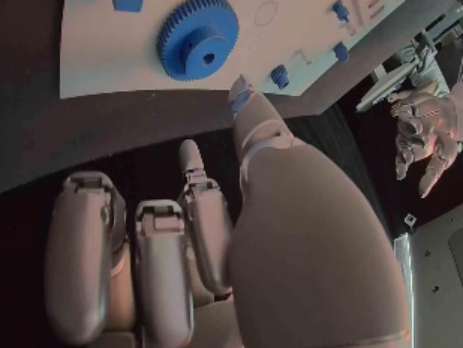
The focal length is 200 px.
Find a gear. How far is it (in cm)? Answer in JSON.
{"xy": [198, 36], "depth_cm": 11.2}
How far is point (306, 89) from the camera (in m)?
0.397
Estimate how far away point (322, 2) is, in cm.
16.4
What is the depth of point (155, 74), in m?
0.145
